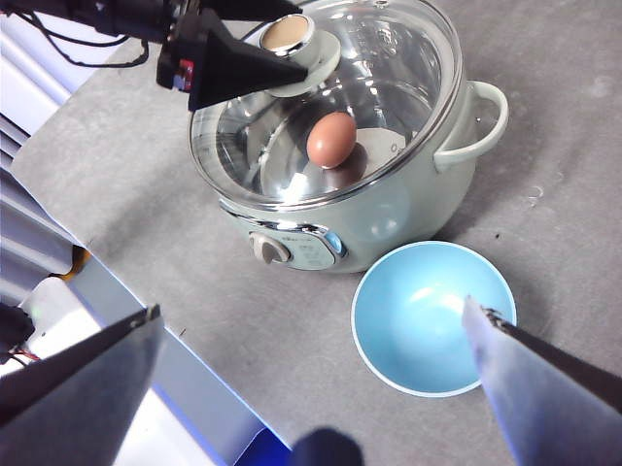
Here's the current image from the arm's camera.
sensor-to-brown egg at (330, 139) distance (mm): 403
sensor-to-spot at pixel (248, 233) distance (mm): 375
the spot at pixel (501, 369) or the spot at pixel (235, 190) in front: spot at pixel (501, 369)
distance from camera to the spot at pixel (12, 370) (mm): 523
